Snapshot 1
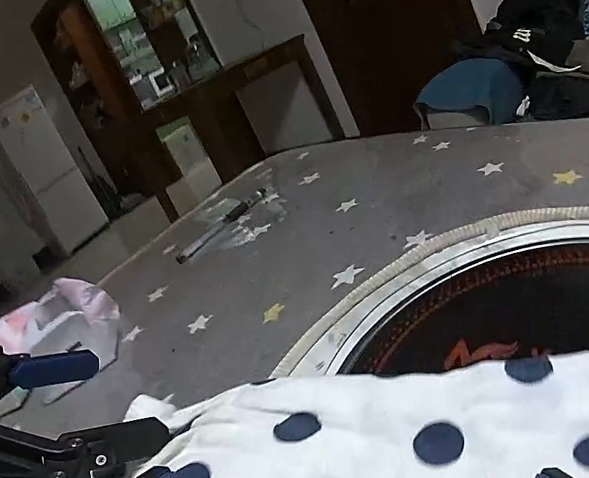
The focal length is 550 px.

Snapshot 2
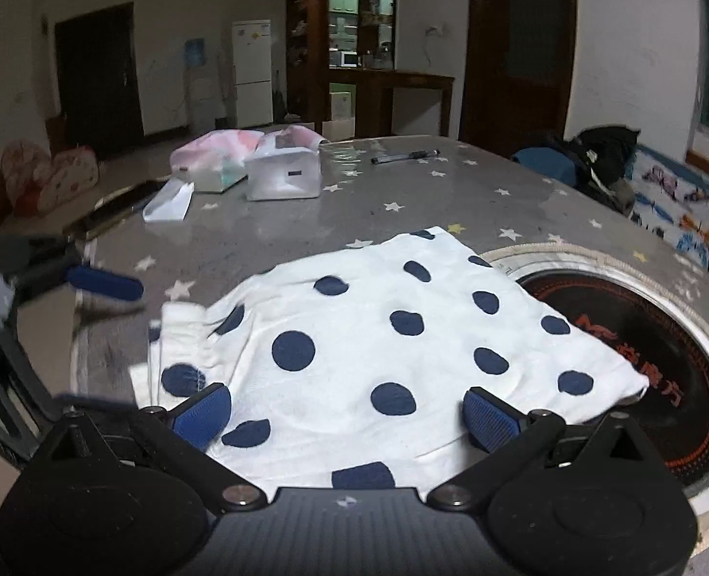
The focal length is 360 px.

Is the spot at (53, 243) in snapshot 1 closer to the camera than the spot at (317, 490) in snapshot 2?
nope
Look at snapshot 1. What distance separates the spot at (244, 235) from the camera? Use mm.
584 mm
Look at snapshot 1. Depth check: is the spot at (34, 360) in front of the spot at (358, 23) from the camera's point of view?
yep
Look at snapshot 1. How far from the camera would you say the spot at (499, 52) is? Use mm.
1490 mm
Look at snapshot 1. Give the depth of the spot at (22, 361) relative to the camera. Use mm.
300 mm
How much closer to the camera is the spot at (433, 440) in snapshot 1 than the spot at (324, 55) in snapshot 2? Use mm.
3626 mm
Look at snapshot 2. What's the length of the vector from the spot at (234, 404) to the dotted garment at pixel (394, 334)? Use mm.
88 mm
